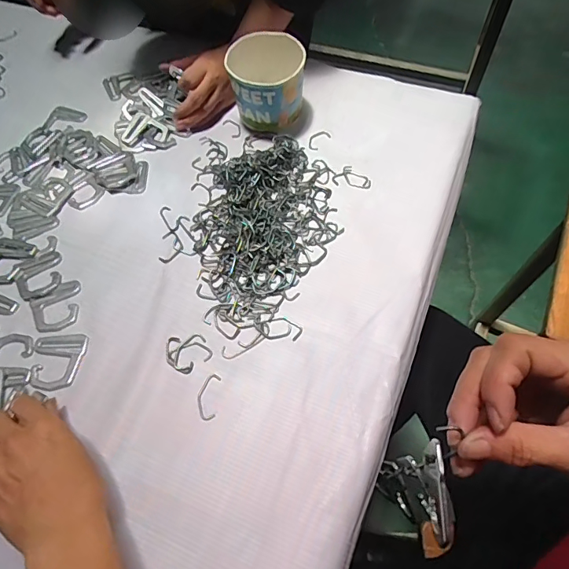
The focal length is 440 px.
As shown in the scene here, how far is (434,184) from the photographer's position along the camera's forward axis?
50.5 cm

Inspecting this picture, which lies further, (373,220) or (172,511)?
(373,220)

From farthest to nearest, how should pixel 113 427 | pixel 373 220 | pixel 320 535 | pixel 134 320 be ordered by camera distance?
pixel 373 220 → pixel 134 320 → pixel 113 427 → pixel 320 535

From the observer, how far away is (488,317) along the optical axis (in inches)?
43.55

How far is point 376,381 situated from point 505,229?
1.790m

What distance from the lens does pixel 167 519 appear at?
32.5 cm

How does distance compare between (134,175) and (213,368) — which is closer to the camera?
(213,368)

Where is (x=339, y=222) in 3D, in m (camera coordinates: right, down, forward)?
(0.058, -0.065, 0.463)

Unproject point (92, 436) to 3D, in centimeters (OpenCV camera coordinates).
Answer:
(-15.8, 12.5, 35.8)

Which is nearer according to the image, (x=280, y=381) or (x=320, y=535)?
(x=320, y=535)

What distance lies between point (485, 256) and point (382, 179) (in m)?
1.072

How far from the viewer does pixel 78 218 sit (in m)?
0.483

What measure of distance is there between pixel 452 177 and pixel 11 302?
49.3cm

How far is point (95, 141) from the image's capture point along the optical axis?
1.778ft

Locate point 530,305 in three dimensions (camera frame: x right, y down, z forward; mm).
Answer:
(766, 65, 1358)

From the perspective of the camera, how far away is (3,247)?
1.520ft

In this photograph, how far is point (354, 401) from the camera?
36.7 centimetres

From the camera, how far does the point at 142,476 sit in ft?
1.123

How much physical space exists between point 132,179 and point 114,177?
0.81 inches

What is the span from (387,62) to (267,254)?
122.4cm

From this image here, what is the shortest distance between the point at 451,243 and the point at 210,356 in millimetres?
1200

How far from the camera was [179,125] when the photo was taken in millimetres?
539

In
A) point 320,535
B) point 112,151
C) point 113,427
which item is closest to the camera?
point 320,535
